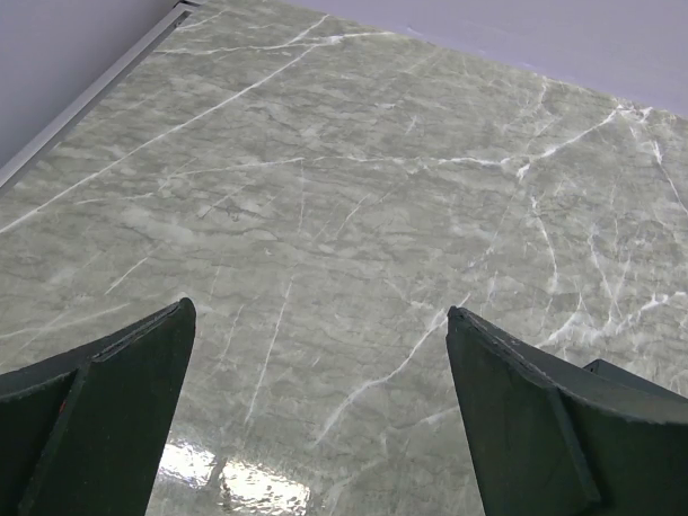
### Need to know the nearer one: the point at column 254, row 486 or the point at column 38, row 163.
point at column 254, row 486

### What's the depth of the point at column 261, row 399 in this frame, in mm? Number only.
220

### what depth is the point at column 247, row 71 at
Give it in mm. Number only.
373

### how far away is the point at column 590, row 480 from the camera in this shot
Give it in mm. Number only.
66

